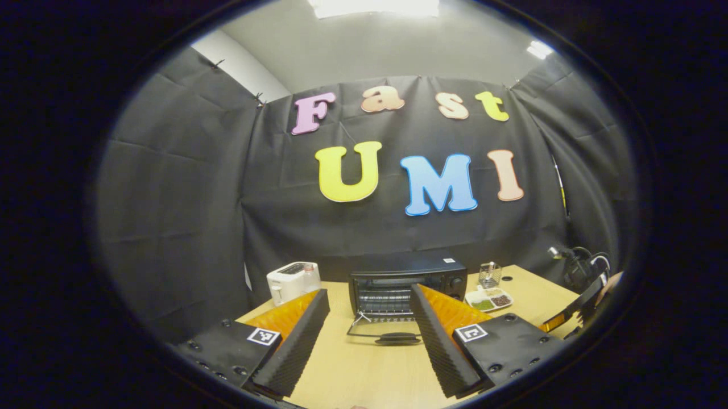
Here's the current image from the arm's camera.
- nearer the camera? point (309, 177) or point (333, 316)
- Of the two, point (309, 177) and point (333, 316), the one nearest the camera is point (333, 316).
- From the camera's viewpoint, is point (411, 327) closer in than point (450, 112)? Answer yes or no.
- Yes.
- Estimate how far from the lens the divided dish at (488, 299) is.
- The distance between the lens and the divided dish at (488, 299) is 465 millimeters.
